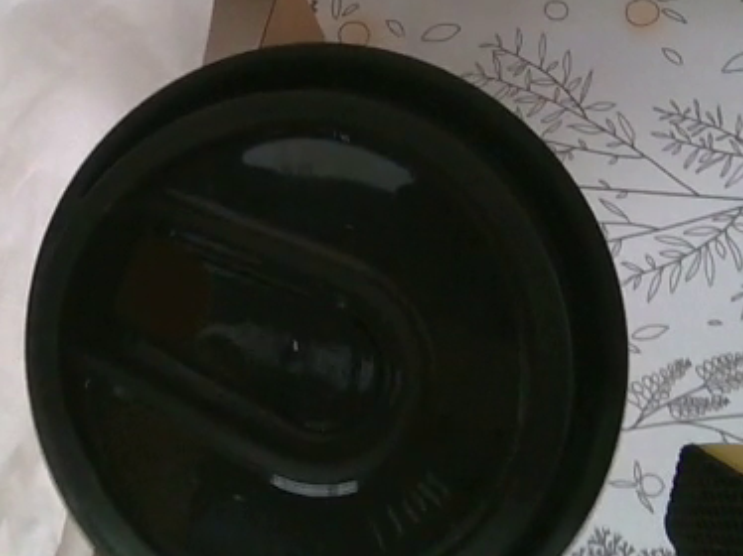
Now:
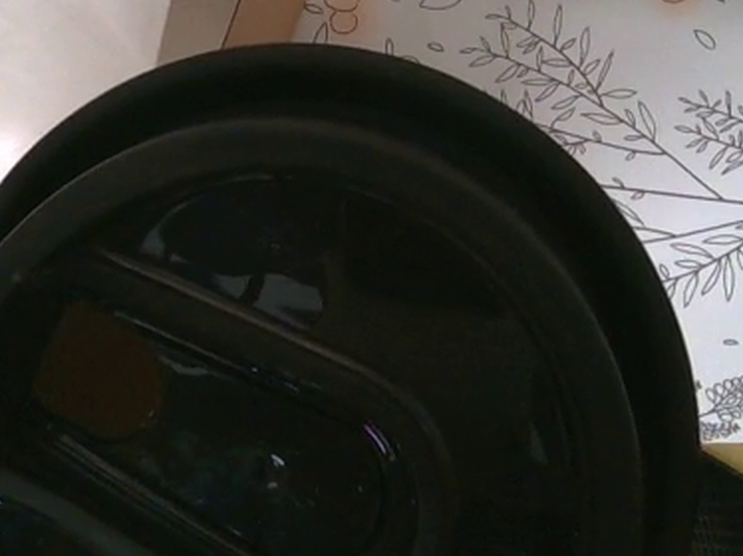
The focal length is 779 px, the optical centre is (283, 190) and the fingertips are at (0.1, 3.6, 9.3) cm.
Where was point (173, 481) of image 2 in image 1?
[221, 366]
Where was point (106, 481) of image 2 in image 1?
[169, 367]
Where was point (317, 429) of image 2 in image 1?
[328, 321]
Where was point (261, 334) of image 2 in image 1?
[283, 247]
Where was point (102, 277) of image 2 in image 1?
[169, 209]
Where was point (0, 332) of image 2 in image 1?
[90, 256]
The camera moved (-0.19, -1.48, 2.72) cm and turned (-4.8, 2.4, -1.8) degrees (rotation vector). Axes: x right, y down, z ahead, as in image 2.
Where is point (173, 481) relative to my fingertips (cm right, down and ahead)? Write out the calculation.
In image 1: (221, 366)
Lens distortion: small
Corrected for the turn = (221, 366) rotated by (4.8, -2.4, 1.8) degrees = (185, 297)
Shift in y = 297 − 481 = -184 px
Pixels from centre = 297 − 190 = 107 px
Depth = (focal length × move down − pixels from centre × move ahead) ÷ shift = (779 × (-1.48) − 107 × 2.72) ÷ (-184) = (-1152.92 − 291.04) ÷ (-184) = -1443.96 ÷ (-184) = 7.8 cm
Right of the camera = (x − centre x) × depth ÷ focal length = (173 − 283) × 7.8 ÷ 779 = -1.1 cm
Down from the camera = (y − centre y) × depth ÷ focal length = (481 − 190) × 7.8 ÷ 779 = 2.9 cm
From the fingertips = (right, down, depth) − fingertips = (-1.1, 2.9, 7.8) − (0.1, 3.6, 9.3) = (-1.2, -0.7, -1.5) cm
If I closed now, would that point be between the fingertips? maybe
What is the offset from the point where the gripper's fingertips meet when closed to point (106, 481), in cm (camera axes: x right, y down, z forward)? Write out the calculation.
In image 1: (169, 367)
Lens distortion: small
Corrected for the turn = (169, 367) rotated by (4.8, -2.4, 1.8) degrees = (133, 296)
Shift in y = 296 − 481 = -185 px
Pixels from centre = 296 − 190 = 106 px
Depth = (focal length × move down − pixels from centre × move ahead) ÷ shift = (779 × (-1.48) − 106 × 2.72) ÷ (-185) = (-1152.92 − 288.32) ÷ (-185) = -1441.24 ÷ (-185) = 7.8 cm
Right of the camera = (x − centre x) × depth ÷ focal length = (106 − 283) × 7.8 ÷ 779 = -1.8 cm
Down from the camera = (y − centre y) × depth ÷ focal length = (481 − 190) × 7.8 ÷ 779 = 2.9 cm
From the fingertips = (right, down, depth) − fingertips = (-1.8, 2.9, 7.8) − (0.1, 3.6, 9.3) = (-1.9, -0.7, -1.5) cm
If I closed now, would that point be between the fingertips? maybe
